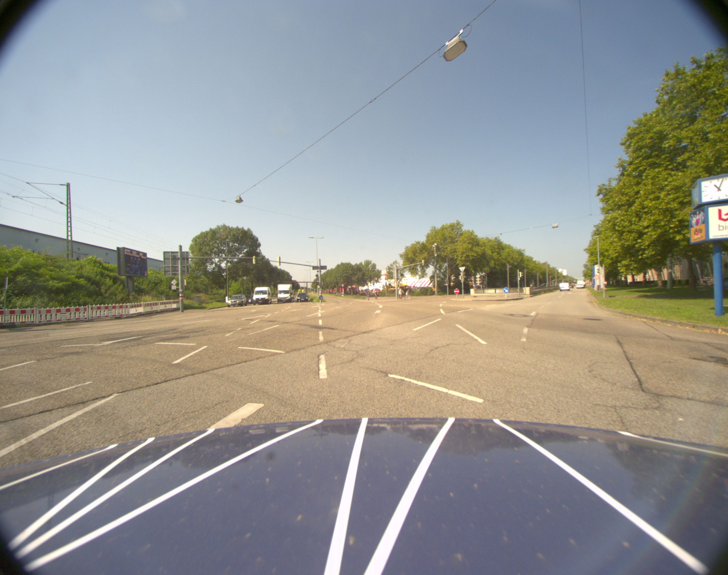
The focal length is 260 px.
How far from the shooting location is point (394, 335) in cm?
832

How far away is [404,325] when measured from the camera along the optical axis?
10028 mm

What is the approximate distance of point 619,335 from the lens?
26.5ft

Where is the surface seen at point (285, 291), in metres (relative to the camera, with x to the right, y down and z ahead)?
(-13.05, 0.17, 41.61)

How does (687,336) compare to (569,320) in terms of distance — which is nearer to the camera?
(687,336)

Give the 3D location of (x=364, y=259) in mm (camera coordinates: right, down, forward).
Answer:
(-349, -8280, 68409)

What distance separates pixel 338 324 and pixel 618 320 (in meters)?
12.3

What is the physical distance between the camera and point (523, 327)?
9.43m

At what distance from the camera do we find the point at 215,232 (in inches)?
1616

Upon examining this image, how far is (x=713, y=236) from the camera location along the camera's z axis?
9611 mm

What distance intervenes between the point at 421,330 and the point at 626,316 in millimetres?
10484

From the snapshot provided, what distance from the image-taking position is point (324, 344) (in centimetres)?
722

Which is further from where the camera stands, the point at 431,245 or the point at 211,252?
the point at 431,245

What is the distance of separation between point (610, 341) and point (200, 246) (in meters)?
46.0

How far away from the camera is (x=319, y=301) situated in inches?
1563

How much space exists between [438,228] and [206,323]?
188 feet

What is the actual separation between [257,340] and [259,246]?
40096 mm

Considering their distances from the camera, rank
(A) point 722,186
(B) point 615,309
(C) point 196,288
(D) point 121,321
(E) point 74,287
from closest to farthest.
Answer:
1. (A) point 722,186
2. (B) point 615,309
3. (D) point 121,321
4. (E) point 74,287
5. (C) point 196,288

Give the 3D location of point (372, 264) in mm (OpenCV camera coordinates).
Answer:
(1976, -6995, 69482)

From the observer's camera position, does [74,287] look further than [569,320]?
Yes

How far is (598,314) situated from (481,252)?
139 feet

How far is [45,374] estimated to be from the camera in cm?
527

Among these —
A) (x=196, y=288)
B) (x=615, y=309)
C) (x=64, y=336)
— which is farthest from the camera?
(x=196, y=288)
